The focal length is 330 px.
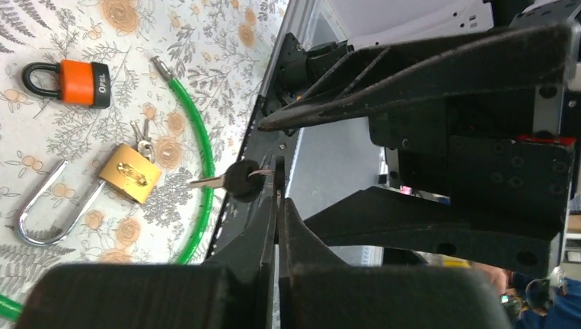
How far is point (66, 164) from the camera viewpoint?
1.037 ft

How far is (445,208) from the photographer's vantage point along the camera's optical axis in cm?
17.0

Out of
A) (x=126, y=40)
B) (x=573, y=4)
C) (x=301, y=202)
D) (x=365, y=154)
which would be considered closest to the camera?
(x=573, y=4)

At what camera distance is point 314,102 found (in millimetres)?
159

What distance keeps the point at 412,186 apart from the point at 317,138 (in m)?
0.49

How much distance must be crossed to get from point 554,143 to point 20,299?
0.39 m

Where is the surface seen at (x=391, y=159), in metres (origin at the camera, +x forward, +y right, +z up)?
(0.209, 0.064, 0.003)

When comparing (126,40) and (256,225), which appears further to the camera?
(126,40)

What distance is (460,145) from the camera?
0.541ft

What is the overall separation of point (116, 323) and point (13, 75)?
0.36m

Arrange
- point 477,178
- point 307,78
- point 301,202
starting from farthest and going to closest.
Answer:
point 301,202
point 307,78
point 477,178

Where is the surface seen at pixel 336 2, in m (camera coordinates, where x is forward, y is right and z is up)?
(0.804, 0.113, 0.400)

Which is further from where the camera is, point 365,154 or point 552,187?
point 365,154

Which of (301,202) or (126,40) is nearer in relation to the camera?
(126,40)

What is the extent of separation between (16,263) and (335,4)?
2.627 ft

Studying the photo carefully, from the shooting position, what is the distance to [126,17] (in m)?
0.38

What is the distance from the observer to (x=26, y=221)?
0.29 m

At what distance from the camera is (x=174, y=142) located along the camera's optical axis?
41.9 cm

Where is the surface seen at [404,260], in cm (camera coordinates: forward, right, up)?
(110.0, 38.0, -31.9)

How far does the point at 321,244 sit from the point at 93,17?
388 millimetres

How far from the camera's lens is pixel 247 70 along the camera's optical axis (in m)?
0.55

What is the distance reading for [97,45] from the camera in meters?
0.35

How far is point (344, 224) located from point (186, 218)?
11.81 inches
